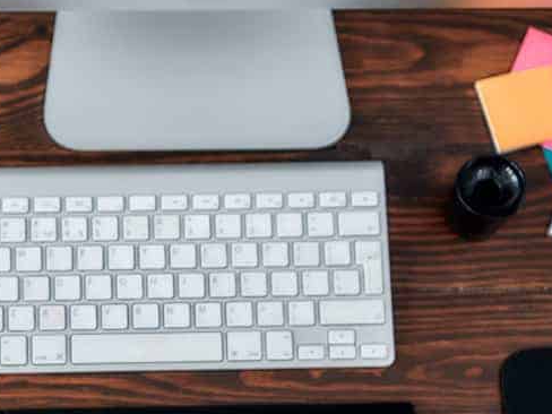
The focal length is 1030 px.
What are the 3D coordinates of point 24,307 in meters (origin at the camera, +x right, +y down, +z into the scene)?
(-0.19, 0.08, 0.77)

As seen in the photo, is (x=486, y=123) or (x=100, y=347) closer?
(x=100, y=347)

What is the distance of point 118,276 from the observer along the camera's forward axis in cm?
78

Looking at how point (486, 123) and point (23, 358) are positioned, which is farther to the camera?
point (486, 123)

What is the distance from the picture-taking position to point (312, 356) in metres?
0.79

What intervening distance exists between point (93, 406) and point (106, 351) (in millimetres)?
47

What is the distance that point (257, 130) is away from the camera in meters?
0.86

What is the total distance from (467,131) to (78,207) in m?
0.34

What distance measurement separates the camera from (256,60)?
0.86 metres

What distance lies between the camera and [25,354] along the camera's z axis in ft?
2.48

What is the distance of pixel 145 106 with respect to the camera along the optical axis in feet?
2.75

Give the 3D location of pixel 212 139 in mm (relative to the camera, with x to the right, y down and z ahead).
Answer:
(-53, -55, 849)

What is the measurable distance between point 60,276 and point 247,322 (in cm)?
15

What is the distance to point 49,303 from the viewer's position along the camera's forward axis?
0.77m

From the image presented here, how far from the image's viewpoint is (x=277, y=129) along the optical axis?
2.83 feet

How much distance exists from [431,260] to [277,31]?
0.74ft

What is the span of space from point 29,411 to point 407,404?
293 millimetres

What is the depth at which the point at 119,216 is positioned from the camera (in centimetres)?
80

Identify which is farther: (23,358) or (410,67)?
(410,67)

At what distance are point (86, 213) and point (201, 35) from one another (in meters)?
0.18

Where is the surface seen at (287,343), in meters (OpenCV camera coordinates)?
(0.01, 0.10, 0.79)
